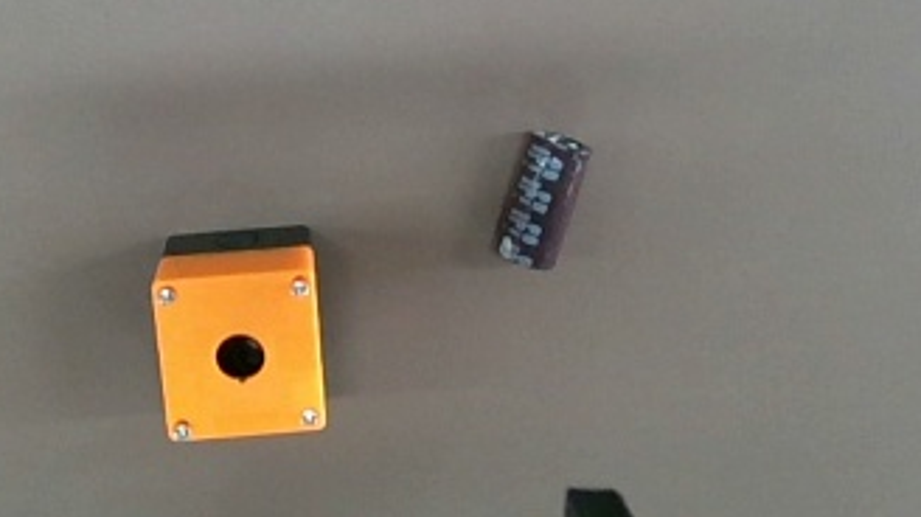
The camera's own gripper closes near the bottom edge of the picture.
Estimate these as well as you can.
> Lateral offset, tool tip to the orange box seen at [240, 344] in millimetres?
left by 26
> how far away is the orange box seen at [240, 344] from the camera in this shot
Answer in millimetres. Digits only.
497
